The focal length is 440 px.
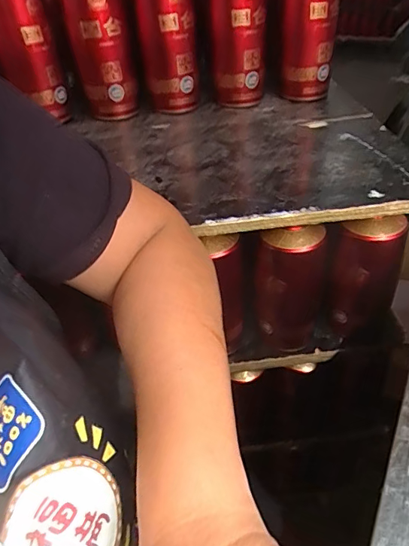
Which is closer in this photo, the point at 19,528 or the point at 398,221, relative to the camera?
the point at 19,528

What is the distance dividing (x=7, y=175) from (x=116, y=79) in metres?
0.481

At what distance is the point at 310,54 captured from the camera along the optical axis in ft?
2.195

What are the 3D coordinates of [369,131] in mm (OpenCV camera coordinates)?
(219, -187, 577)

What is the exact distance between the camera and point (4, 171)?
0.224 m

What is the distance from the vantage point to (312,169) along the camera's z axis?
19.85 inches

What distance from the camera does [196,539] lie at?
6.90 inches

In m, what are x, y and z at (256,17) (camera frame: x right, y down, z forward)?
(0.073, -0.358, 0.626)

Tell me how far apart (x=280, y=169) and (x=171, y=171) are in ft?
0.422

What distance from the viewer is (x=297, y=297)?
50.9 cm

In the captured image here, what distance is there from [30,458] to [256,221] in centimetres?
29.0

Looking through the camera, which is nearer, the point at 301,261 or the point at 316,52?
the point at 301,261

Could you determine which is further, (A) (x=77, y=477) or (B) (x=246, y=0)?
(B) (x=246, y=0)

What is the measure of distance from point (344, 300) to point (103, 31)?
0.477 meters

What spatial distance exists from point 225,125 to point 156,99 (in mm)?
120

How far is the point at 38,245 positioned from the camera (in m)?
0.256

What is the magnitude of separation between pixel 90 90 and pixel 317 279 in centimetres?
43.3

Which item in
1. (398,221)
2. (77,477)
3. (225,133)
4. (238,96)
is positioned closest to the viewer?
(77,477)

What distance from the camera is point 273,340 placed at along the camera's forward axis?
0.569m

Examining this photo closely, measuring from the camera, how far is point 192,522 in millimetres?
182

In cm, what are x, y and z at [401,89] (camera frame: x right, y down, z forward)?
(107.5, -99.6, 237.5)

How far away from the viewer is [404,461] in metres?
0.304

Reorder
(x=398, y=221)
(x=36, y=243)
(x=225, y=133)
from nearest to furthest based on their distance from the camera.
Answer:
1. (x=36, y=243)
2. (x=398, y=221)
3. (x=225, y=133)
